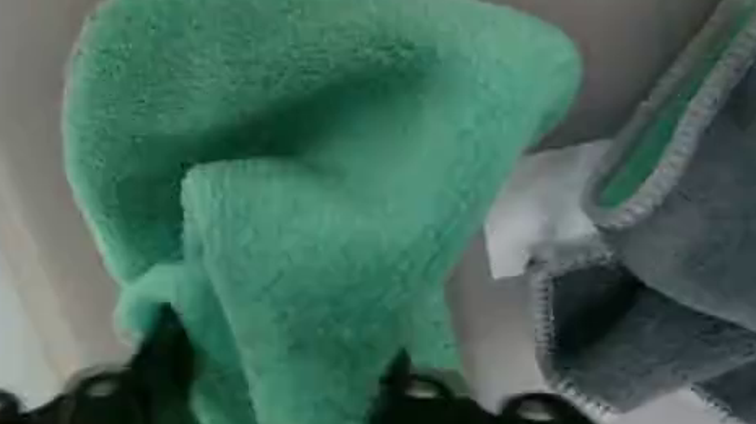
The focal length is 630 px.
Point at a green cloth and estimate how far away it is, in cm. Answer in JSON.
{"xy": [314, 153], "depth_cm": 12.7}
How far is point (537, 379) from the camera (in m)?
0.197
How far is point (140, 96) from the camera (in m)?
0.128
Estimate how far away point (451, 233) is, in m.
0.122
